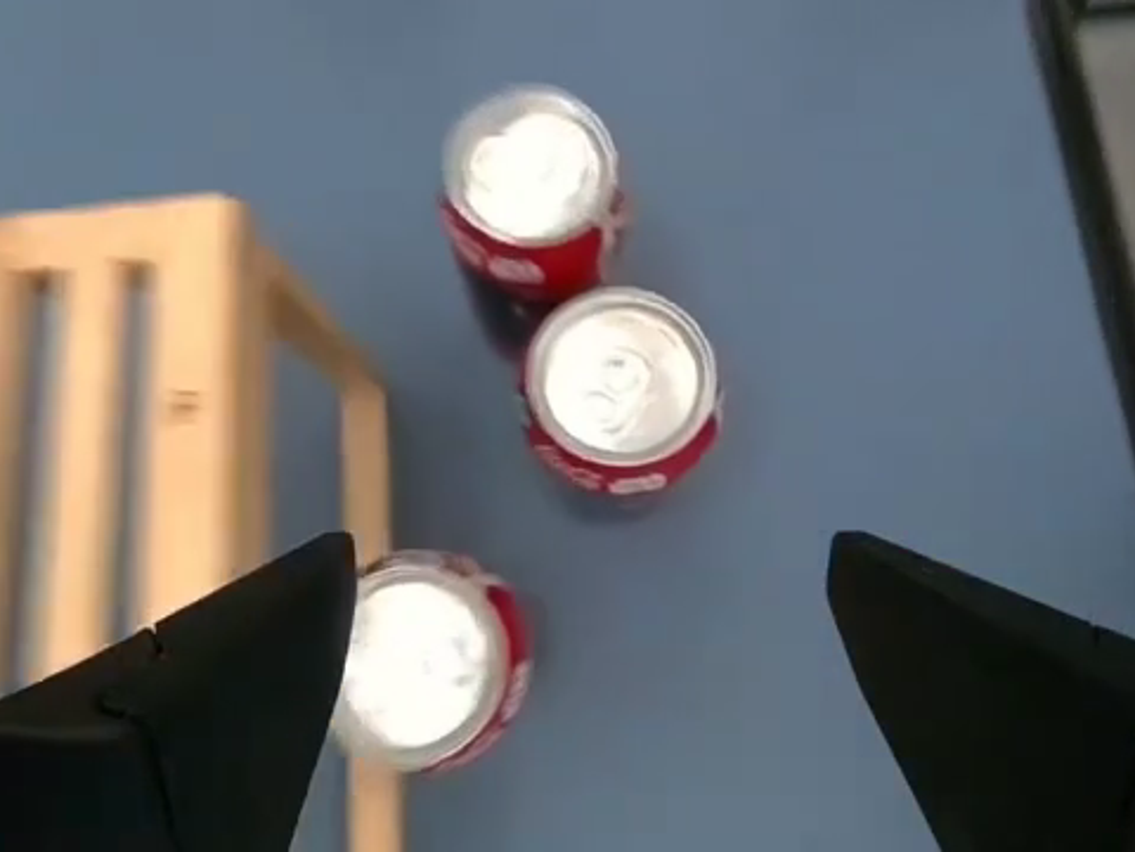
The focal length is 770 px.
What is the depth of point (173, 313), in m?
0.19
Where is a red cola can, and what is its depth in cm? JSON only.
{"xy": [533, 199], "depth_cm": 24.2}
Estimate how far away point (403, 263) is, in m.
0.37
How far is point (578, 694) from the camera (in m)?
0.33
